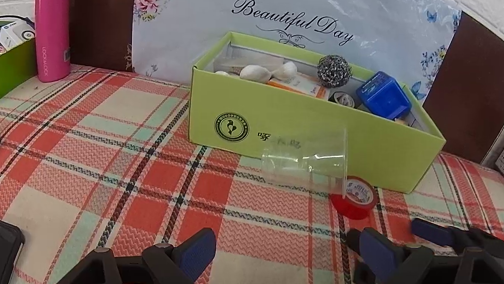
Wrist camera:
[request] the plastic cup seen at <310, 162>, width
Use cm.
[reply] 5.6 centimetres
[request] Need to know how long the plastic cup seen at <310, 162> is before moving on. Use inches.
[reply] 3.5 inches
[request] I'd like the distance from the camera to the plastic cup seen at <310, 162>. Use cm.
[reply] 29.4 centimetres
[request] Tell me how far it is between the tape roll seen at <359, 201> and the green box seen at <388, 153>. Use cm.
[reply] 6.3 centimetres
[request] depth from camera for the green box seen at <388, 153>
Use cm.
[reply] 29.0 centimetres
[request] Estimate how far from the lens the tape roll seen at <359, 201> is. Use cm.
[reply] 27.5 centimetres
